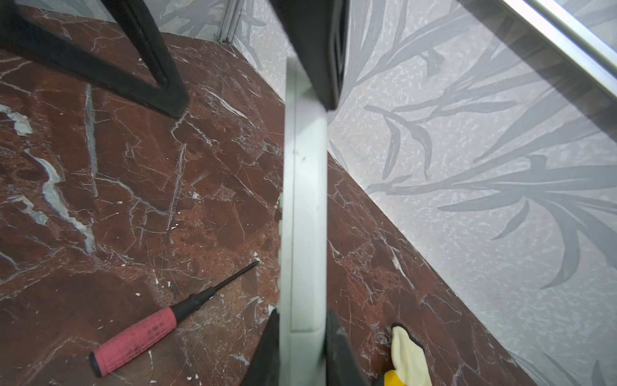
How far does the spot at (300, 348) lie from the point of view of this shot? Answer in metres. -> Close to 0.067 metres.
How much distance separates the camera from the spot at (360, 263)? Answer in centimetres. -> Estimated at 39.0 centimetres.
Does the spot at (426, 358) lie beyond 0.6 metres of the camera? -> No
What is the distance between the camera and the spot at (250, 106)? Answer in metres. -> It's roughly 0.487 metres from the lens.
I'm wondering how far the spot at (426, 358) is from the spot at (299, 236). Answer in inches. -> It comes to 16.3 inches.
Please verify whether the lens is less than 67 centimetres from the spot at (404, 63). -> Yes
